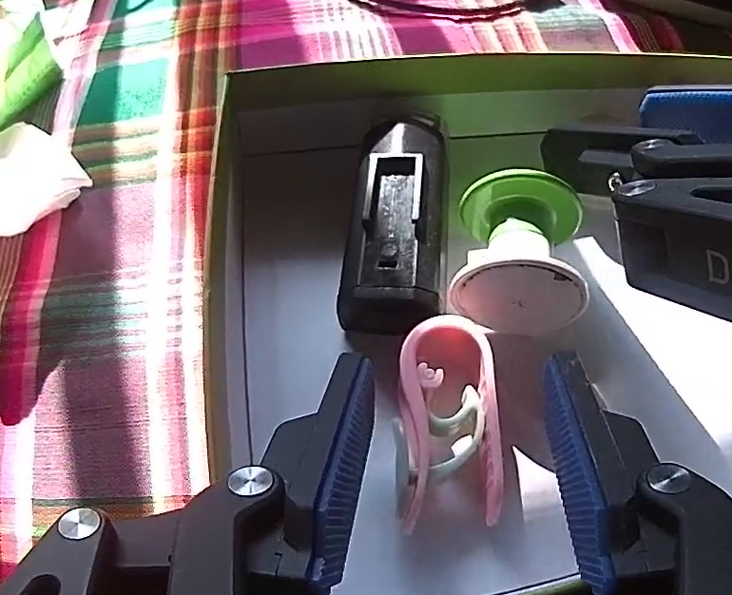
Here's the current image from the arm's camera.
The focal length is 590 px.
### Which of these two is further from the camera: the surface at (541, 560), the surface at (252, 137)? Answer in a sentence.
Of the surface at (541, 560) and the surface at (252, 137), the camera is farther from the surface at (252, 137).

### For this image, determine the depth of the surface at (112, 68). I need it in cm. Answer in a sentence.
Measured from the camera, the surface at (112, 68) is 21.7 centimetres away.

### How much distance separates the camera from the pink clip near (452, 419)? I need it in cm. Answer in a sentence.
The distance from the camera to the pink clip near (452, 419) is 12.6 centimetres.

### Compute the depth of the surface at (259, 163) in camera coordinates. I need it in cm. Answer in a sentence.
Along the camera's viewing axis, the surface at (259, 163) is 18.3 centimetres out.

